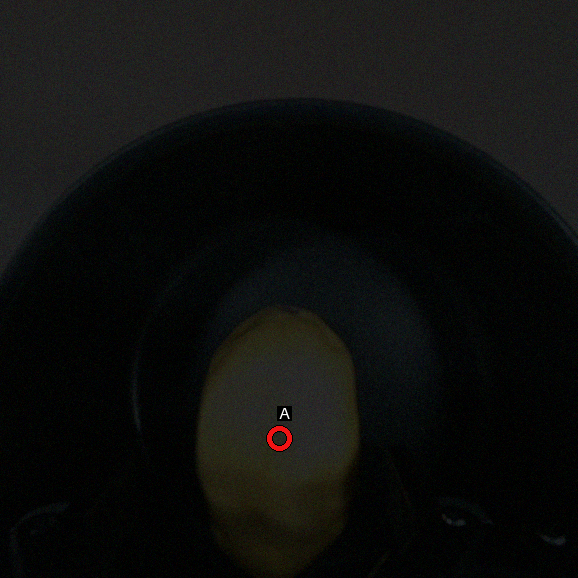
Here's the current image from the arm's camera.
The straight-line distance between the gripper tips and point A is 1 in.
